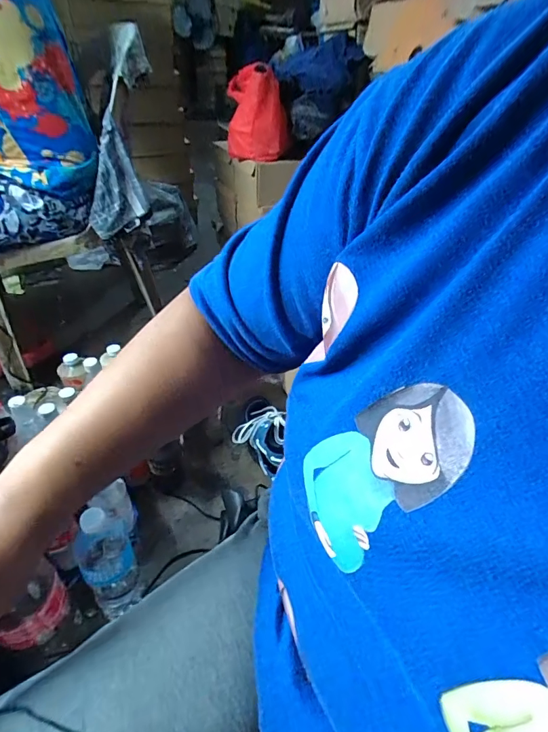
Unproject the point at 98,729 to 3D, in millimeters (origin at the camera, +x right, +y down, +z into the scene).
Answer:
(-107, 221, 251)

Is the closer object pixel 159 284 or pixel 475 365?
pixel 475 365

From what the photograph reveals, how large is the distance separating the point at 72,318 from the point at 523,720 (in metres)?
1.671

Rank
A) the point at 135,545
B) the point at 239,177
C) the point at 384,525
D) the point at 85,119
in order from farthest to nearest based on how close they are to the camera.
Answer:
the point at 239,177
the point at 85,119
the point at 135,545
the point at 384,525

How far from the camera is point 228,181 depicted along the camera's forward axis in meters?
1.167

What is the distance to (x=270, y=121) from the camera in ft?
3.190

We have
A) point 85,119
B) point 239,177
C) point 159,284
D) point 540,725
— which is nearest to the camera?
point 540,725

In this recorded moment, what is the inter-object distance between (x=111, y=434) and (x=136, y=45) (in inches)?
37.30

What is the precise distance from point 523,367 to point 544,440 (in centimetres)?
2.5

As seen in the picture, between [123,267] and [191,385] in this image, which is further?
[123,267]

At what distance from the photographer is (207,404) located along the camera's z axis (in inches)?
12.45

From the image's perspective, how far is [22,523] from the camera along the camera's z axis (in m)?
0.256

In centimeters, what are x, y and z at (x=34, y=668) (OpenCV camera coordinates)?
(-34.9, 44.0, 59.9)

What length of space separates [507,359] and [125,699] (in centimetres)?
30.1

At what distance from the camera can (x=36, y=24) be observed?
0.752m

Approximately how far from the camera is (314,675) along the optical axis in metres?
0.205

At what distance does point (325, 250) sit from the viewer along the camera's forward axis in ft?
0.713

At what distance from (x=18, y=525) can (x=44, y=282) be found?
57.69 inches

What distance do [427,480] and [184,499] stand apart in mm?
781

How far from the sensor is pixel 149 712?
257 millimetres

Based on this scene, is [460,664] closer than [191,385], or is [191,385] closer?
[460,664]

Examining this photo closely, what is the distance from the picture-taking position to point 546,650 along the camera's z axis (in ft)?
0.399

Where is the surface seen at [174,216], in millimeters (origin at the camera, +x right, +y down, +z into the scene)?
(-399, -598, 1650)
